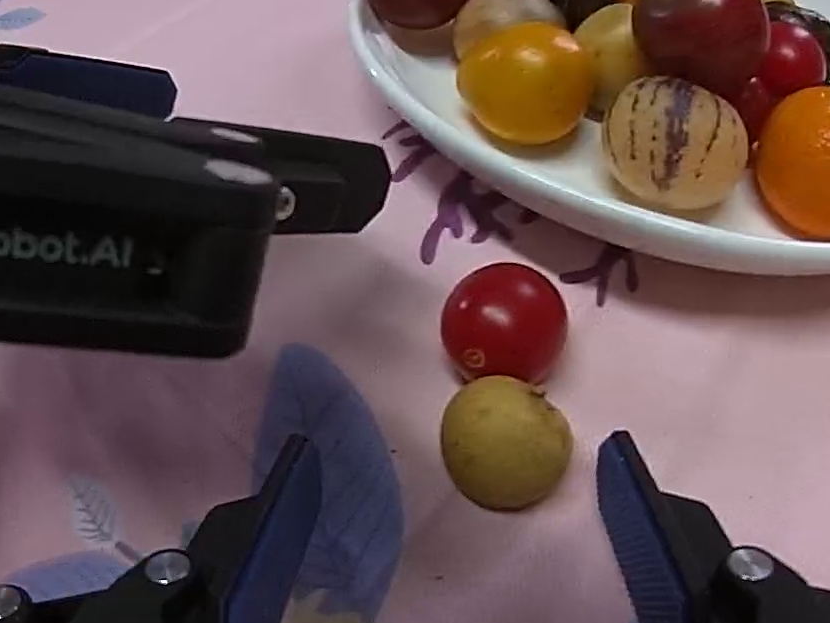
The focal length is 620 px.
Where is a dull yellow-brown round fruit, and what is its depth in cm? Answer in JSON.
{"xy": [506, 441], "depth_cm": 11.8}
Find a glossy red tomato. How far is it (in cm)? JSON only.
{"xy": [503, 321], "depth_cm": 13.4}
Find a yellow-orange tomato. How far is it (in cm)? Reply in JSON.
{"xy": [526, 81], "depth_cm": 16.9}
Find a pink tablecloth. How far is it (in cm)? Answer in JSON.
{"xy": [821, 399], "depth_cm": 14.5}
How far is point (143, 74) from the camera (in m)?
0.157
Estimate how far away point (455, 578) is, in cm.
12.2
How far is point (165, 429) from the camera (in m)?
0.142
